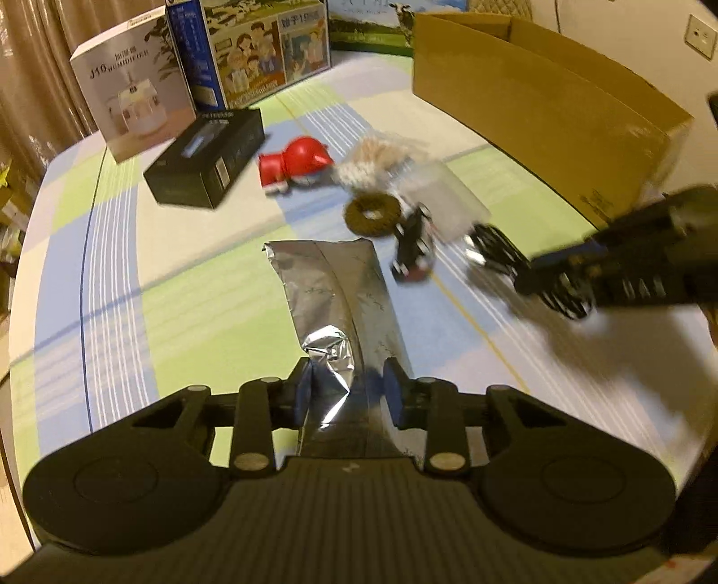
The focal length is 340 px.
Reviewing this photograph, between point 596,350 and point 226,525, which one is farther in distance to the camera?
point 596,350

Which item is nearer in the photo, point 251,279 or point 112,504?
point 112,504

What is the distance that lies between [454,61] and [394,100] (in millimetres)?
113

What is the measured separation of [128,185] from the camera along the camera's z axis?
1.124 feet

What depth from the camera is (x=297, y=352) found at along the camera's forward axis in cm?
21.8

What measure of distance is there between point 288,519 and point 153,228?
1.078ft

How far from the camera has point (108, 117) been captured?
31.5cm

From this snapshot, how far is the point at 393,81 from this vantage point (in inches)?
17.98

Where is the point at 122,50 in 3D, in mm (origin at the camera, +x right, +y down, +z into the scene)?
(-276, -283, 258)

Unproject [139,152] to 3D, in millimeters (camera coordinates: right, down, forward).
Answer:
(-298, -187, 378)

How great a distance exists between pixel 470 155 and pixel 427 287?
192 millimetres

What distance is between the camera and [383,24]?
487mm

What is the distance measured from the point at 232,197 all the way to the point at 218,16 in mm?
252

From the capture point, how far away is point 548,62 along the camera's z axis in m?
0.218

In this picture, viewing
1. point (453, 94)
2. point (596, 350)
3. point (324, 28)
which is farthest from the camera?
point (324, 28)

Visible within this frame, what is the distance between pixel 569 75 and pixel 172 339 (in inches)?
15.82

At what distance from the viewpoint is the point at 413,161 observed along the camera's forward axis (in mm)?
333

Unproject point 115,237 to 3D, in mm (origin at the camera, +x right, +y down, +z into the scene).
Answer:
(-252, -50, 292)

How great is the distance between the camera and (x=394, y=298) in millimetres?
240

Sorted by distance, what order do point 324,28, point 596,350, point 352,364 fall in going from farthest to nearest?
point 324,28
point 596,350
point 352,364

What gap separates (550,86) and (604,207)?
12.7 cm

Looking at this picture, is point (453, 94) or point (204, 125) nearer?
point (204, 125)

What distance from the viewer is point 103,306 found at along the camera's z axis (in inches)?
9.68
